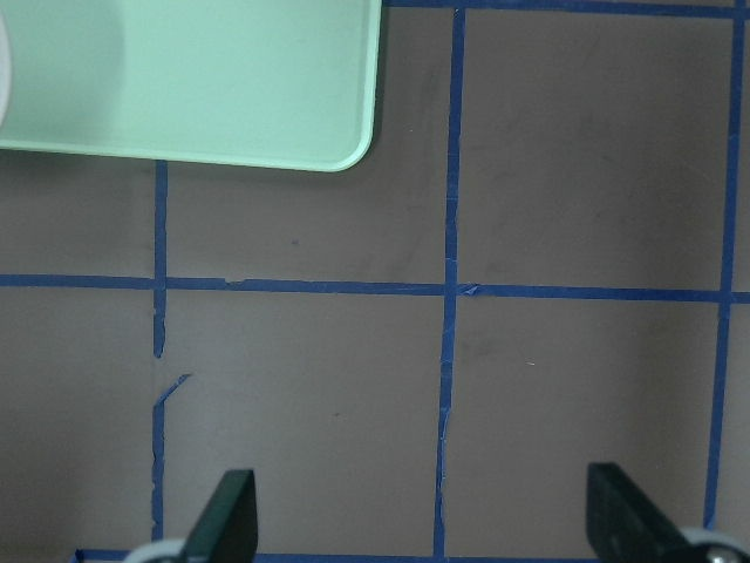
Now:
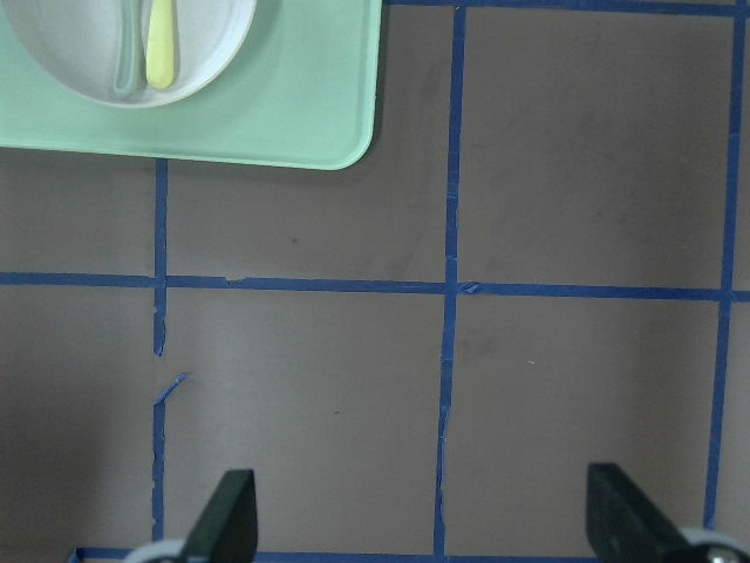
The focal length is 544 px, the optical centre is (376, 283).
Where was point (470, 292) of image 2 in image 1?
[470, 294]
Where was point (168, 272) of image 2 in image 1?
[167, 274]
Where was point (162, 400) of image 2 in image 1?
[162, 402]
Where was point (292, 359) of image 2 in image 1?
[291, 361]
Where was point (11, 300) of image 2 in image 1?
[10, 302]
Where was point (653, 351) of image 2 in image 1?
[652, 352]
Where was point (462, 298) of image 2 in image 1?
[462, 300]
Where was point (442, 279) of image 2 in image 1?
[442, 281]
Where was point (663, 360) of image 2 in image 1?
[663, 362]
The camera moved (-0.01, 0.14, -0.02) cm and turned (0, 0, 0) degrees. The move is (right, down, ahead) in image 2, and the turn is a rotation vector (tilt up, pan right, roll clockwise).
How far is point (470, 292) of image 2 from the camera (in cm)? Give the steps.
Match in image 1: (470, 294)
Lens distortion: small
Corrected for the turn = (470, 294) rotated by (0, 0, 0) degrees = (470, 294)
Parallax in y = 294 - 292 = 2 px, too small to triangulate
Estimated depth ≈ 46.1 cm
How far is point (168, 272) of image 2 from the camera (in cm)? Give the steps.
Match in image 1: (167, 274)
Lens distortion: small
Corrected for the turn = (167, 274) rotated by (0, 0, 0) degrees = (167, 274)
Parallax in y = 274 - 272 = 2 px, too small to triangulate
Estimated depth ≈ 45.6 cm
